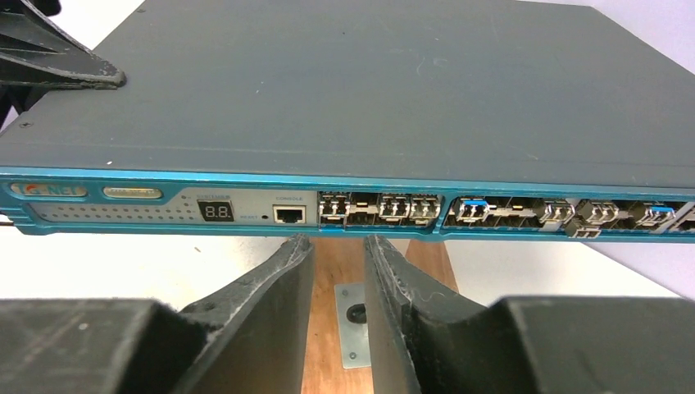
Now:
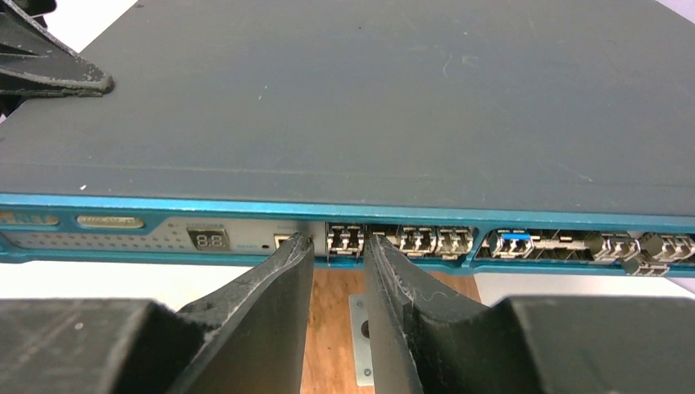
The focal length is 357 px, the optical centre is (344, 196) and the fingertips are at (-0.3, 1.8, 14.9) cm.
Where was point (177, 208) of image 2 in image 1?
[191, 179]
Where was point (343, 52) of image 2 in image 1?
[330, 54]
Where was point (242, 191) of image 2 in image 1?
[246, 166]
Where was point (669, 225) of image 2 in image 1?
[597, 192]
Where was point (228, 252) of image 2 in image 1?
[232, 223]
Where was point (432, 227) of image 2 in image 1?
[406, 196]
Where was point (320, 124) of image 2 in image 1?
[311, 113]
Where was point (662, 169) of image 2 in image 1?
[595, 150]
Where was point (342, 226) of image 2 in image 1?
[332, 195]
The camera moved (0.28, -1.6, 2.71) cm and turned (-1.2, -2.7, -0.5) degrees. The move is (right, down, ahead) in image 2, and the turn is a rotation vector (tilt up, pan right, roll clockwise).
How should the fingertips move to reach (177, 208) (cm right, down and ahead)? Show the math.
In image 1: (191, 179)
Lens distortion: small
With the camera's turn undone = (191, 179) rotated by (1.2, 2.7, 0.5) degrees = (211, 171)
Parallax in y = 171 − 208 = -37 px
Pixels from centre = 171 − 196 = -25 px
Depth = (focal length × move down − pixels from centre × move ahead) / parallax = (357 × (-1.6) − (-25) × 2.71) / (-37) = (-571.2 − (-67.75)) / (-37) = -503.45 / (-37) = 13.6 cm
Right of the camera = (x − centre x) × depth / focal length = (177 − 344) × 13.6 / 357 = -6.4 cm
Down from the camera = (y − centre y) × depth / focal length = (208 − 196) × 13.6 / 357 = 0.5 cm
Offset = (right, down, depth) − fingertips = (-6.4, 0.5, 13.6) − (-0.3, 1.8, 14.9) = (-6.1, -1.3, -1.3) cm
Between the fingers? no
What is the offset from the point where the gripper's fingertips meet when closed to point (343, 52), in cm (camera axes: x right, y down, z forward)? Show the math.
In image 1: (330, 54)
Lens distortion: small
With the camera's turn undone = (330, 54) rotated by (1.2, 2.7, 0.5) degrees = (348, 45)
Parallax in y = 45 − 52 = -7 px, too small to triangulate
Depth by eye ≈ 22.3 cm
Right of the camera = (x − centre x) × depth / focal length = (343 − 344) × 22.3 / 357 = -0.1 cm
Down from the camera = (y − centre y) × depth / focal length = (52 − 196) × 22.3 / 357 = -9.0 cm
Offset = (right, down, depth) − fingertips = (-0.1, -9.0, 22.3) − (-0.3, 1.8, 14.9) = (0.2, -10.8, 7.4) cm
Between the fingers? no
